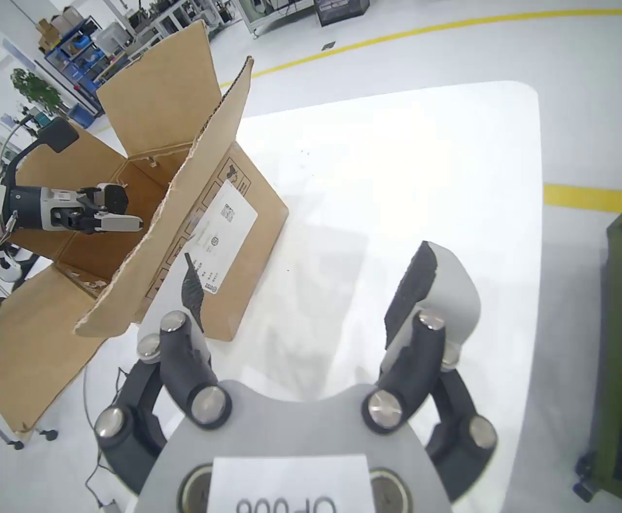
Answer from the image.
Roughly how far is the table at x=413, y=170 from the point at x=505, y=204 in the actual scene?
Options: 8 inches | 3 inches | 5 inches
5 inches

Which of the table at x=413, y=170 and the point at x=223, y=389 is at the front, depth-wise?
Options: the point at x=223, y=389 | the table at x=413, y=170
the point at x=223, y=389

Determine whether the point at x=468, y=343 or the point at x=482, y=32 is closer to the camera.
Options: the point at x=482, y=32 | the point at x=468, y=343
the point at x=468, y=343

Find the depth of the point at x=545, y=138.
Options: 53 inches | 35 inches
35 inches

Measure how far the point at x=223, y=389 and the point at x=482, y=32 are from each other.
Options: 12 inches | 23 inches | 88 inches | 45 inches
88 inches

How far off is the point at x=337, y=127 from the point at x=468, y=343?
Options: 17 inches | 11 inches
17 inches

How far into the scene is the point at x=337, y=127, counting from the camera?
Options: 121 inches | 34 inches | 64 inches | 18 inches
18 inches

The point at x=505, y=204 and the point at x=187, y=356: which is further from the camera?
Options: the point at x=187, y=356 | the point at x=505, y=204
the point at x=505, y=204

